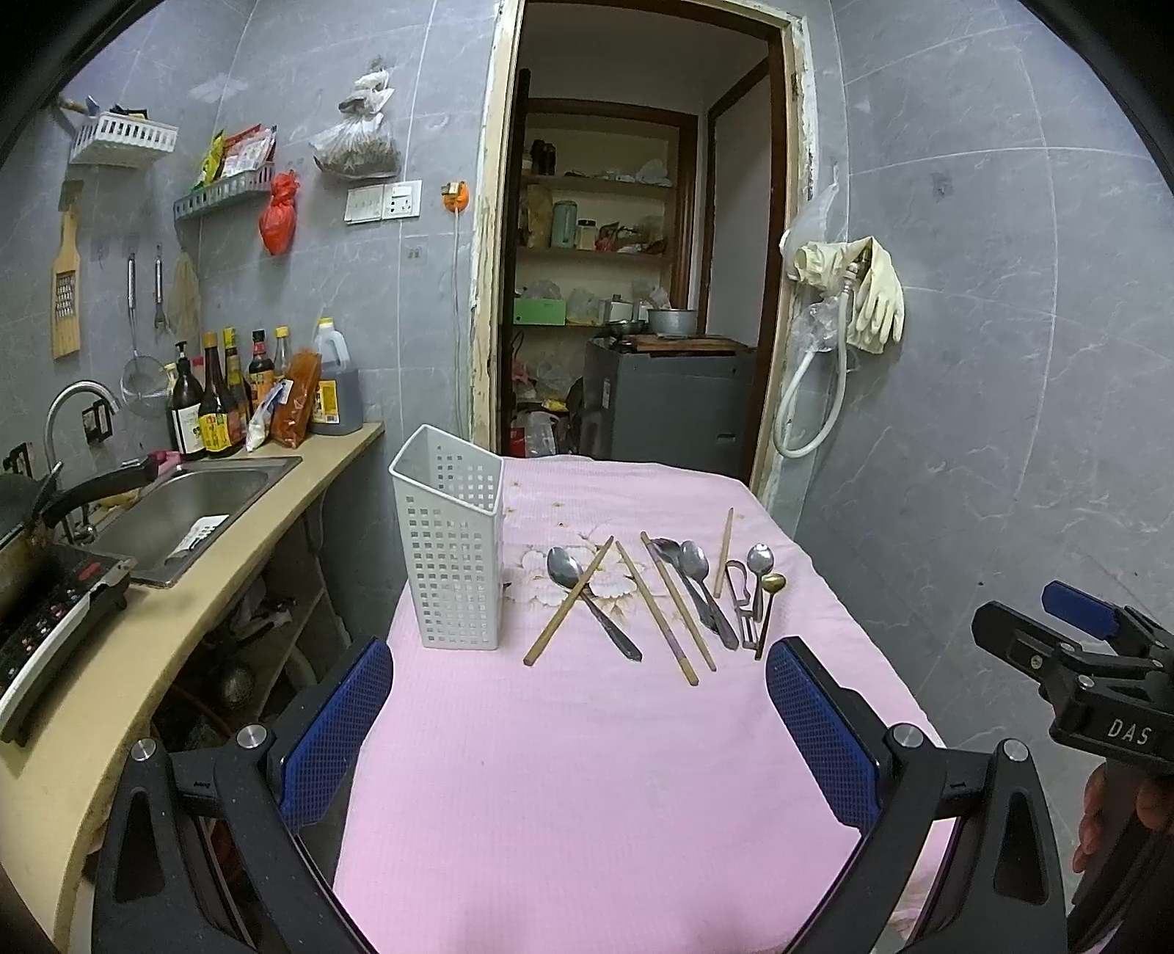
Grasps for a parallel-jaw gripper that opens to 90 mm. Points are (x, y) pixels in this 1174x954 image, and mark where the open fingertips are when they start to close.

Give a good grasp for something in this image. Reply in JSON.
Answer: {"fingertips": [[537, 558], [594, 583]]}

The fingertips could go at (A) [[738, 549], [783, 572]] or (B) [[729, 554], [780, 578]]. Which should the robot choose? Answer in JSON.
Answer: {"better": "A", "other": "slips"}

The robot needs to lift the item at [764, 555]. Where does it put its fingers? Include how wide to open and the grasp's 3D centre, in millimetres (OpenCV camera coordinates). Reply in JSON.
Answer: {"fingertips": [[737, 558], [779, 561]], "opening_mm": 58, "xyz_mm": [222, 60, 527]}

